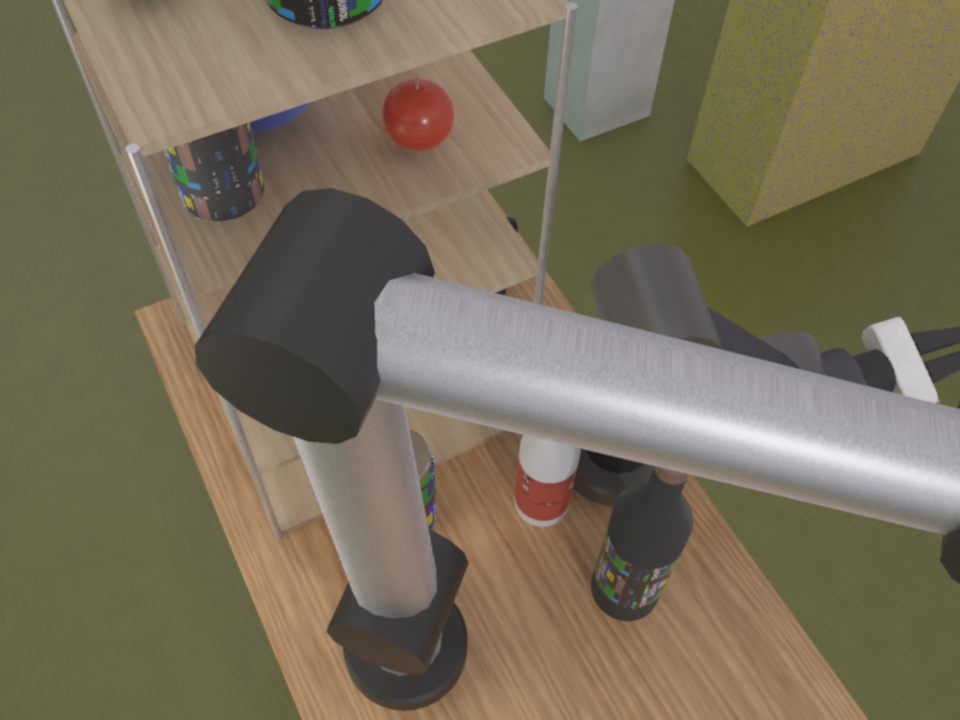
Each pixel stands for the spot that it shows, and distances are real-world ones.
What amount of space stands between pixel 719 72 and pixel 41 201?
177.0cm

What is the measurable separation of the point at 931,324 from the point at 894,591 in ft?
2.38

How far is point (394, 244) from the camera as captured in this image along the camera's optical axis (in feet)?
1.75

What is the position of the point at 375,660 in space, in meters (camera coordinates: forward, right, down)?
(0.900, -0.097, 0.279)

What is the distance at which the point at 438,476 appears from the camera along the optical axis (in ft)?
3.75

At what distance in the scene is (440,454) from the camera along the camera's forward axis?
1.15 m

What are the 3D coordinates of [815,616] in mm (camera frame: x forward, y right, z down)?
(1957, 677, 518)

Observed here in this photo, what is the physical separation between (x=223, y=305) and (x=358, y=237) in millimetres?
81

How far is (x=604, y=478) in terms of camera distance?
1.11 m

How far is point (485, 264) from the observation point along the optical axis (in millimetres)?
935

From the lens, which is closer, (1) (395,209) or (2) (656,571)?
(1) (395,209)

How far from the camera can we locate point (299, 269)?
0.51m

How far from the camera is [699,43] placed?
2.95 meters

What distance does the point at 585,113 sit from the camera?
2.62 m

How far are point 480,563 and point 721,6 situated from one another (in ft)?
8.20

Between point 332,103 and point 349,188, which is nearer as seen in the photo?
point 349,188
